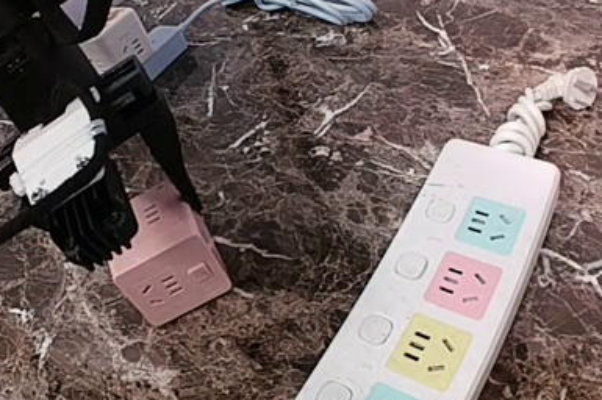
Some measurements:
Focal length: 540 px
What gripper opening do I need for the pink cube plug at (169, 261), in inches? 2.5
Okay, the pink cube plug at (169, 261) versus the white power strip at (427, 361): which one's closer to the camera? white power strip
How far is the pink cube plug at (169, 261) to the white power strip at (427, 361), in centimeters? 15.6
